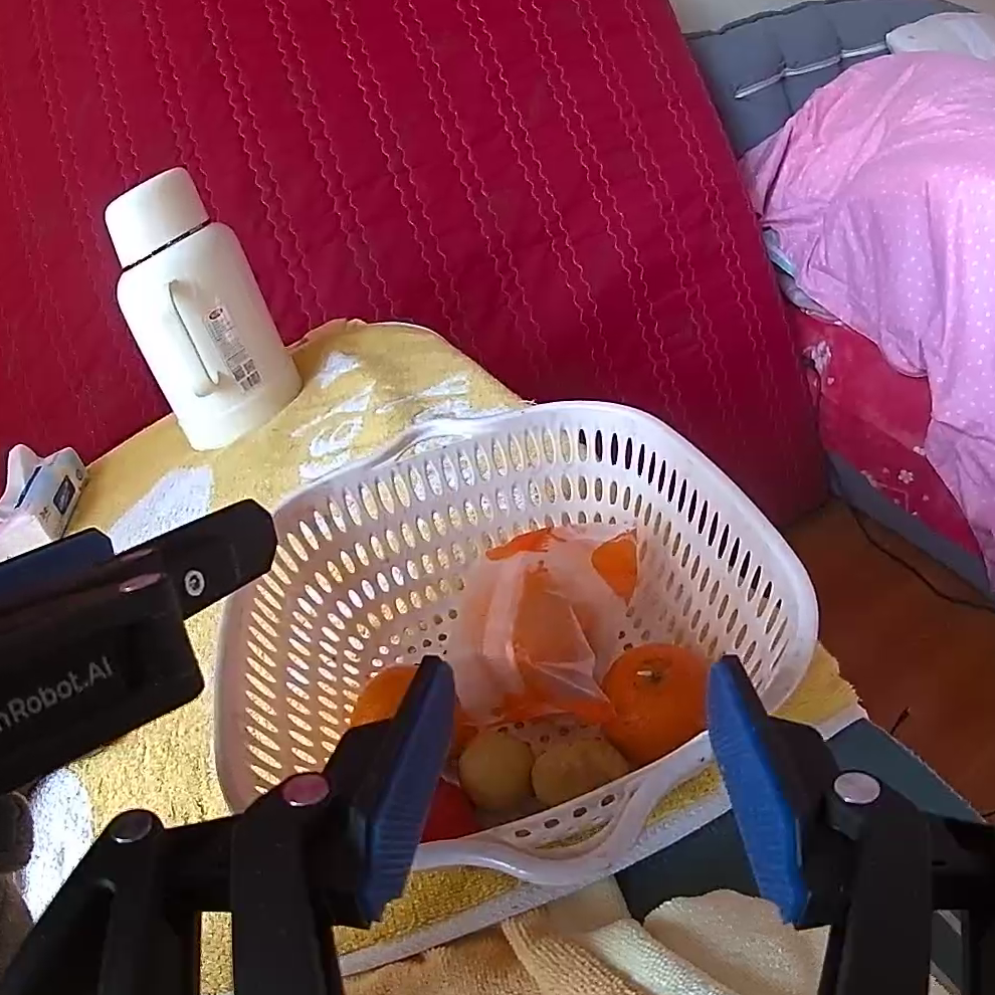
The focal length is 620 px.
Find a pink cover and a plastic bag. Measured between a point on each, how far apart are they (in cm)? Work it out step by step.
Pink cover: at (936, 200), depth ≈ 73.1 cm
Plastic bag: at (545, 600), depth ≈ 19.0 cm
Offset across the image ≈ 75.5 cm
Depth offset = 73.1 − 19.0 = 54.1 cm
Distance = √(offset across the image² + depth offset²) = √(75.5² + 54.1²) = 92.9 cm
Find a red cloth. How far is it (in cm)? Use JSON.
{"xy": [428, 82], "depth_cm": 78.5}
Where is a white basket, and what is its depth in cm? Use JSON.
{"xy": [361, 586], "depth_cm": 24.0}
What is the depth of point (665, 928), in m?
0.122
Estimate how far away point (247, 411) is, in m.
0.473
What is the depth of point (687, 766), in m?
0.119
